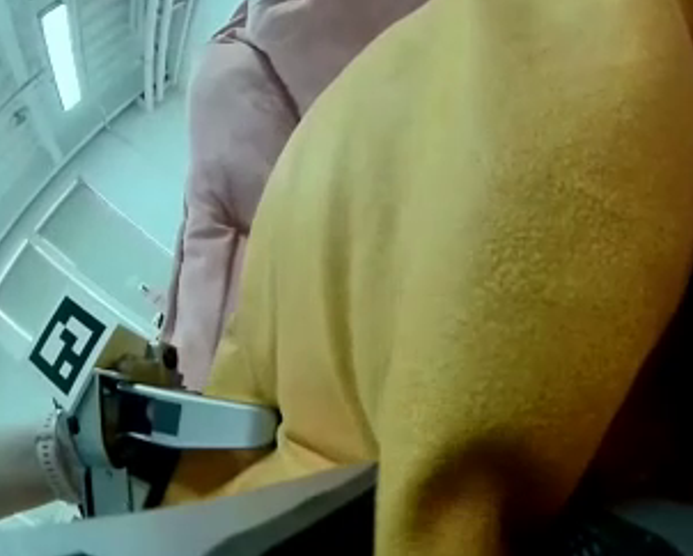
How far into the scene is the spot at pixel (315, 47), counting from the camera, in meters? Just the number. -> 0.351
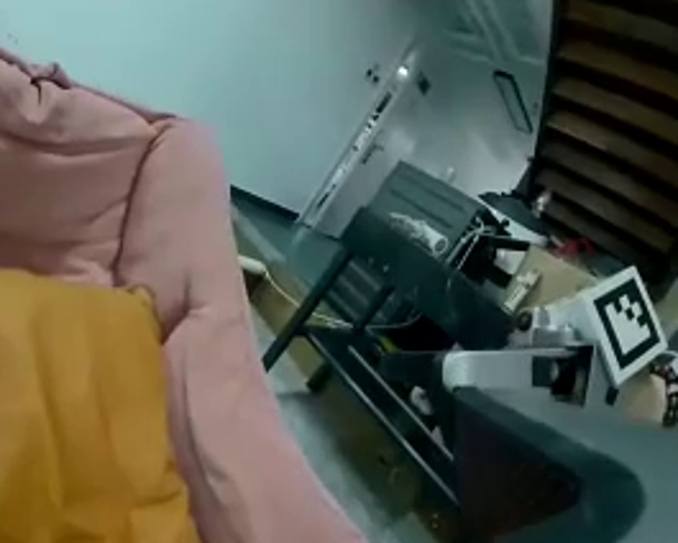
How far into the scene is the pillow seen at (52, 513), counting from the camera, in meters? Just the number. -> 0.239
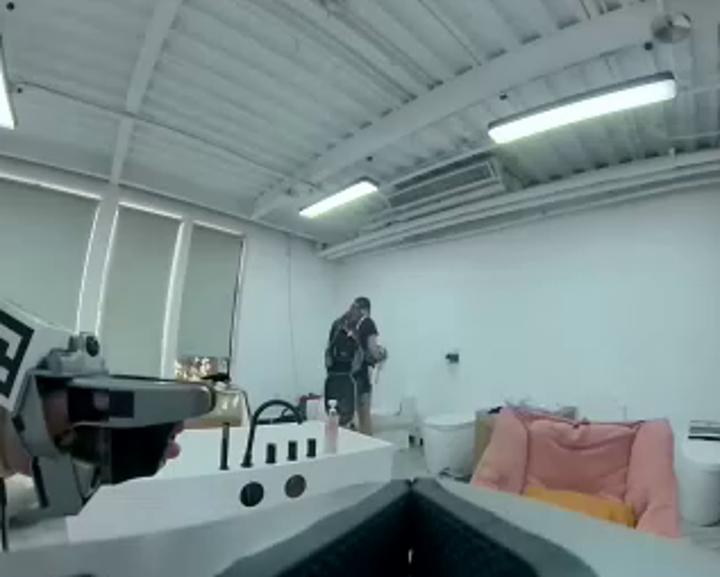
How far into the scene is the person seen at (348, 360), counting from the camera, in meters? Just the number. -> 3.058
